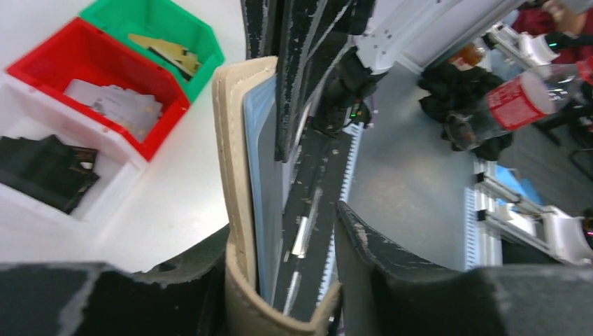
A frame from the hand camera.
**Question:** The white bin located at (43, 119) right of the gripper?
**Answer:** no

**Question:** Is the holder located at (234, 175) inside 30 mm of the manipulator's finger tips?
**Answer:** no

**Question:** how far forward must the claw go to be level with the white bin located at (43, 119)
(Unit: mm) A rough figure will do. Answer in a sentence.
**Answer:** The forward offset of the white bin located at (43, 119) from the gripper's fingertips along the approach axis is 227 mm.

